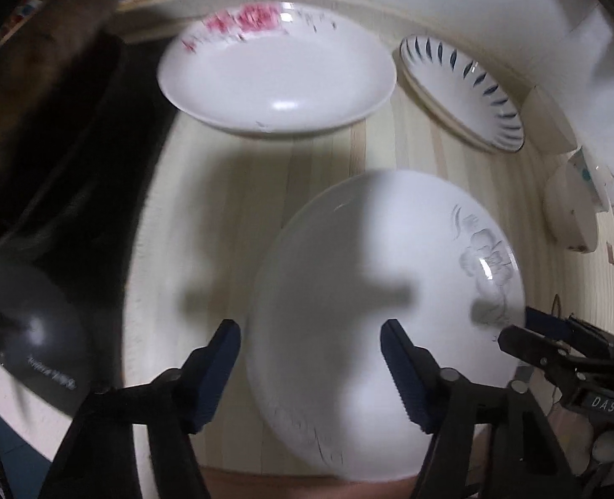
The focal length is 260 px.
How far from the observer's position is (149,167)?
0.16 metres

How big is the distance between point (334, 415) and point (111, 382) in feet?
0.50

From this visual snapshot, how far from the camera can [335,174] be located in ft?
0.57

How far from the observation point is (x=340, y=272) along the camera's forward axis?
0.512 feet

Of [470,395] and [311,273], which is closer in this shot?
[470,395]

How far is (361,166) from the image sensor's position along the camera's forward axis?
177 millimetres

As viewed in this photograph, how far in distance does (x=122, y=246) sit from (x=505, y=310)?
28.9cm

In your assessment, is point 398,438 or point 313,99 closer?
point 398,438

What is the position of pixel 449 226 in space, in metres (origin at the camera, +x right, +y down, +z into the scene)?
(0.105, -0.018, 0.171)

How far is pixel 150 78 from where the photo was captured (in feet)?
0.56

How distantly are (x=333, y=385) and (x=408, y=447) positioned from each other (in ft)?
0.27

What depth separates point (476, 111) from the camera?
0.717 feet

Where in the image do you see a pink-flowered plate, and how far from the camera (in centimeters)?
[273,66], 19.0 centimeters

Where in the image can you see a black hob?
(75,179)

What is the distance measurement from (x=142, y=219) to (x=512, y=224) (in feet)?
1.02

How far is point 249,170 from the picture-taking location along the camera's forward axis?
0.540 ft

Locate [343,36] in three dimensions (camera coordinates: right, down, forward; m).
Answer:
(0.039, -0.234, 0.213)

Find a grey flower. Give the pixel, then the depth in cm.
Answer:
(486, 255), 16.8 cm

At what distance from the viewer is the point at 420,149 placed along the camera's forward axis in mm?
190

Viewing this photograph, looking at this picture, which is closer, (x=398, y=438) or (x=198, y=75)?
(x=398, y=438)
